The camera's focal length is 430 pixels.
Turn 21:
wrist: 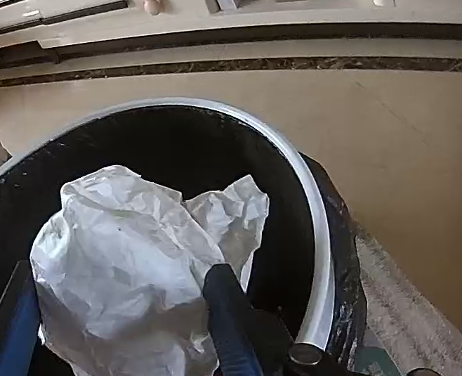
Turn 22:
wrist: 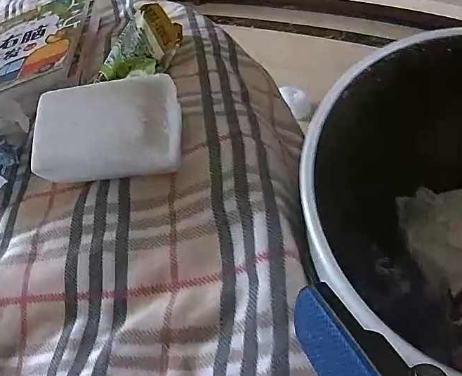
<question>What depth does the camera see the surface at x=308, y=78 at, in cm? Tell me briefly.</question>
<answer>Looks like 105.6 cm.</answer>
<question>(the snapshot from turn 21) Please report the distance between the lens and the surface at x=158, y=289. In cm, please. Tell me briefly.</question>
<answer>Estimated at 11.4 cm.</answer>
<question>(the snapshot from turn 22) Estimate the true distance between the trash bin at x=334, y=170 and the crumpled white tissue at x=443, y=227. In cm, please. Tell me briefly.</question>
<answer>Estimated: 11.0 cm.</answer>
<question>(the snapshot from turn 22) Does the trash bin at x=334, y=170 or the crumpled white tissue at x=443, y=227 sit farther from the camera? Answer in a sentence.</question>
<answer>The crumpled white tissue is the more distant one.</answer>
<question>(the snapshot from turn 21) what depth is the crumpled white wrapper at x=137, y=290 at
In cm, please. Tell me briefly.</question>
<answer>Depth: 11.3 cm.</answer>
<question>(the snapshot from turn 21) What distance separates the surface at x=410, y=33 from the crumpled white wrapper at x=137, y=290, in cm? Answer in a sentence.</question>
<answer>They're about 101.3 cm apart.</answer>
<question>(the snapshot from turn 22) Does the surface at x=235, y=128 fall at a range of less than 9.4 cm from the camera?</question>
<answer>no</answer>
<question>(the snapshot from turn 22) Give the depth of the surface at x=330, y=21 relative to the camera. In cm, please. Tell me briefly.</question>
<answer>115.6 cm from the camera.</answer>
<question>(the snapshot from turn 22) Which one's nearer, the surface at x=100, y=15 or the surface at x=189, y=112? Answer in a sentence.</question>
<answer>The surface at x=189, y=112 is closer to the camera.</answer>
